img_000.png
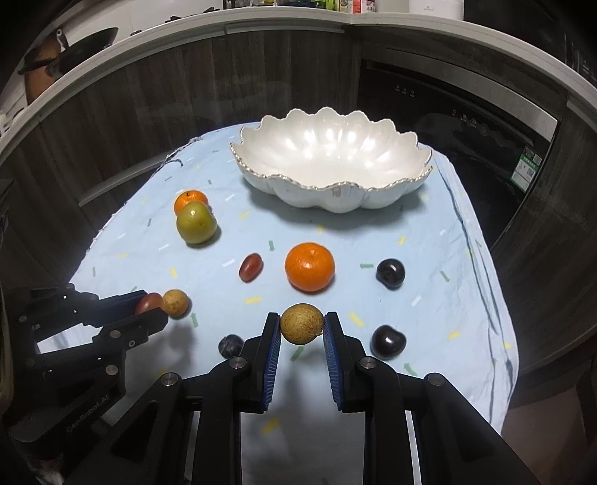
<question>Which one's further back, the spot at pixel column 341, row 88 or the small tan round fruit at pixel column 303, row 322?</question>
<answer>The spot at pixel column 341, row 88.</answer>
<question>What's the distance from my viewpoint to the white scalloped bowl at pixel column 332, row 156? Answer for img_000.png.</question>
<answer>Approximately 366 millimeters.</answer>
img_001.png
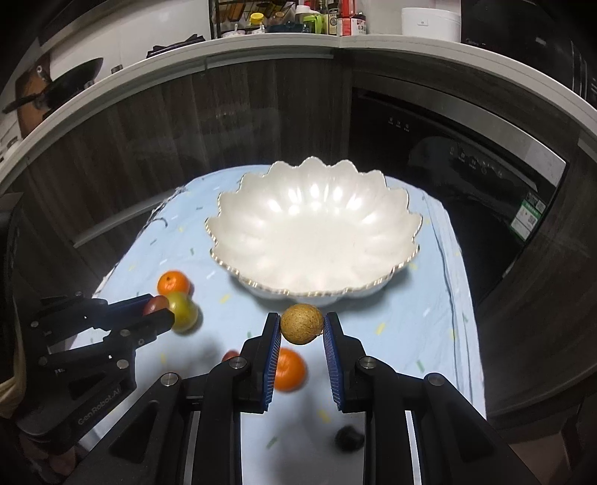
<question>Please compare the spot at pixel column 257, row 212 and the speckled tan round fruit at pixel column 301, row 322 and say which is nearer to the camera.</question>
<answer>The speckled tan round fruit at pixel column 301, row 322.</answer>
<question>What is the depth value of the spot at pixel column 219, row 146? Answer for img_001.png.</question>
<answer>Approximately 556 millimeters.</answer>
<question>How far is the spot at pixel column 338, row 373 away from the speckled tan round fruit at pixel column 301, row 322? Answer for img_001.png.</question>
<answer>Approximately 37 millimeters.</answer>
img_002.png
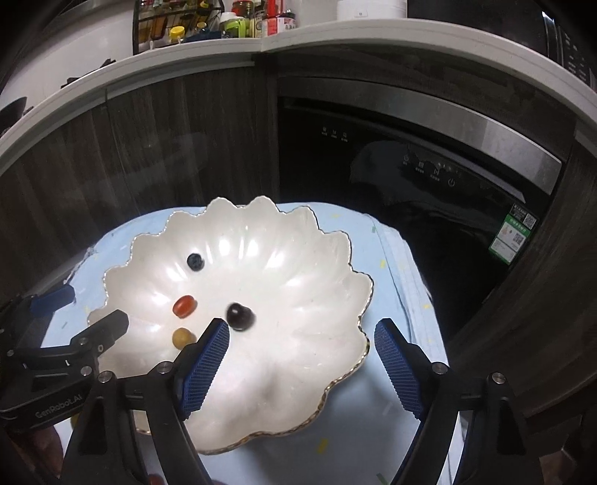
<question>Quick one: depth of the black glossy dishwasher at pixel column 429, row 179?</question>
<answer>Approximately 297 millimeters.</answer>
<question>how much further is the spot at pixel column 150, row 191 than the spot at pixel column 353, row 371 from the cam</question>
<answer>Approximately 317 millimeters.</answer>
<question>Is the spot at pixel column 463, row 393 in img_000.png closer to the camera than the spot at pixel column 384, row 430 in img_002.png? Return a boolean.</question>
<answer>True</answer>
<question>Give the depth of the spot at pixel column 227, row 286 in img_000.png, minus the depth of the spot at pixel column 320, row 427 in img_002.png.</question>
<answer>59 millimeters.</answer>
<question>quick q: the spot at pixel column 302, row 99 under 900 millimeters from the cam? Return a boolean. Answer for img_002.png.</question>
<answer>True</answer>
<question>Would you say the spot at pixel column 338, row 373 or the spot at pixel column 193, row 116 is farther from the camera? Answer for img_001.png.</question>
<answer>The spot at pixel column 193, row 116.</answer>
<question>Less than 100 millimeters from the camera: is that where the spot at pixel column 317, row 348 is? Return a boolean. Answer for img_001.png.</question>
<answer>False</answer>
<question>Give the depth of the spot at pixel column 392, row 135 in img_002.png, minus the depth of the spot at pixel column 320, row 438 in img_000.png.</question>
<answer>182 millimeters.</answer>
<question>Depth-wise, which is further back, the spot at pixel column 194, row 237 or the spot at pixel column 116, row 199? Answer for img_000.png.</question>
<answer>The spot at pixel column 116, row 199.</answer>
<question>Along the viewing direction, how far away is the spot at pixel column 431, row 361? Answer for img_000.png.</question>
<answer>Approximately 159 millimeters.</answer>
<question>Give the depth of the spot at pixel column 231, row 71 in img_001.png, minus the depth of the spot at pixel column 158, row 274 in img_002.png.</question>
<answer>156 millimeters.</answer>
